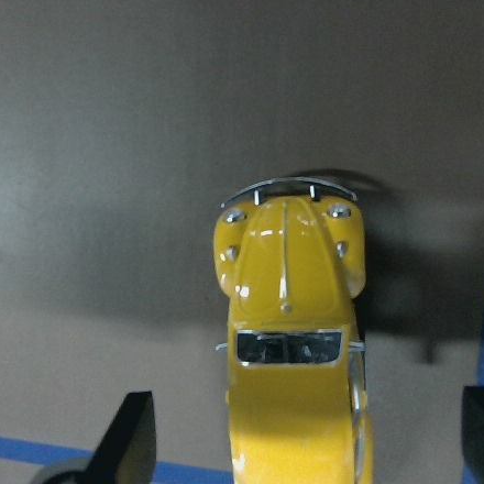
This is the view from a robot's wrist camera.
Work out where to send the fingers, relative to themselves, to reach the yellow beetle car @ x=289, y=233.
0.2 in to the left; 2.1 in up; 0.1 in back
